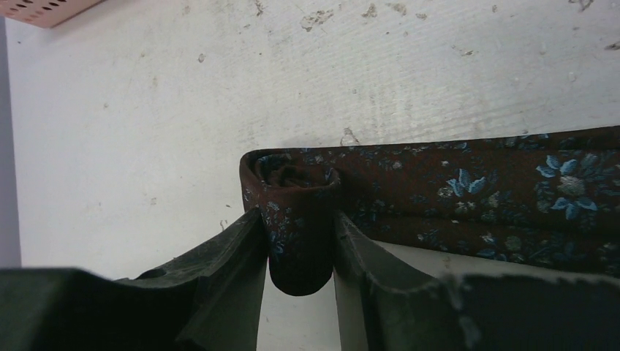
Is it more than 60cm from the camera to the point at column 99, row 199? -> No
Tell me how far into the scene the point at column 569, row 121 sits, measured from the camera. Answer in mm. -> 134mm
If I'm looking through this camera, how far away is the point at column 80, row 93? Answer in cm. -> 33.8cm
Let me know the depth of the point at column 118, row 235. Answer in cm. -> 30.1cm
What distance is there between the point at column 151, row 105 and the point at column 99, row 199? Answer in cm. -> 12.1cm
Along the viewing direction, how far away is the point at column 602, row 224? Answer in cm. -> 11.8cm
